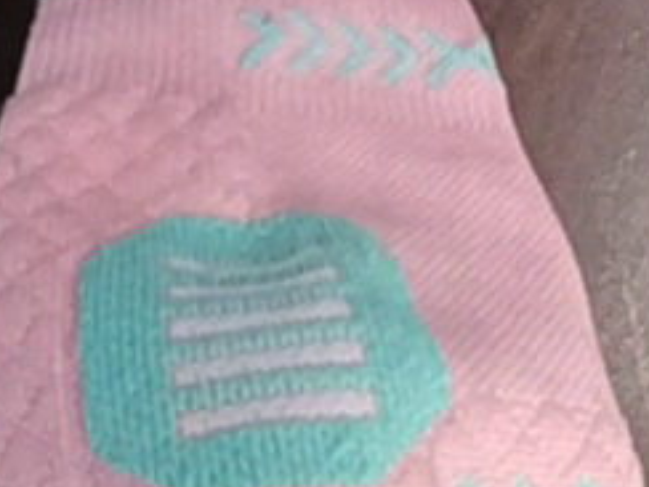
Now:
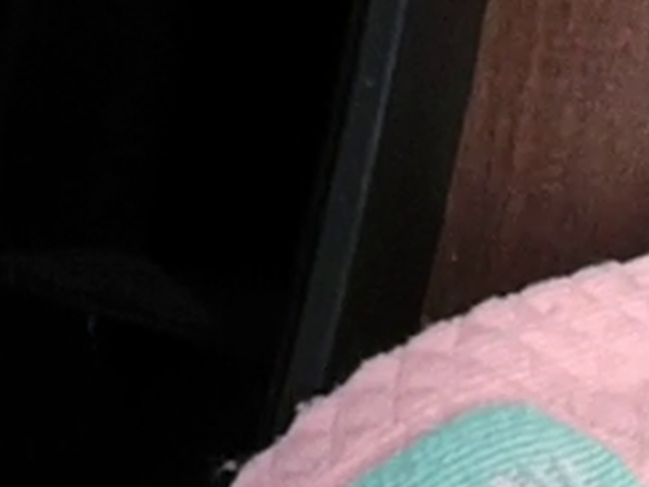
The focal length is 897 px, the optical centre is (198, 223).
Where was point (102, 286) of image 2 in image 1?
out of view
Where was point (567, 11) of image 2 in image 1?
out of view
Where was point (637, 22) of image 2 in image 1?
out of view
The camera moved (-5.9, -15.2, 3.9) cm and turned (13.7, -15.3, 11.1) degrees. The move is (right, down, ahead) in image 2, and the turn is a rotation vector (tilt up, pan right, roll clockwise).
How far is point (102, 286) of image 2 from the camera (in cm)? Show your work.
In image 1: out of view, so can't triangulate
Depth by eye ≈ 17.3 cm
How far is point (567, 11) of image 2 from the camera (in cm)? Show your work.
In image 1: out of view, so can't triangulate
Depth by eye ≈ 18.1 cm
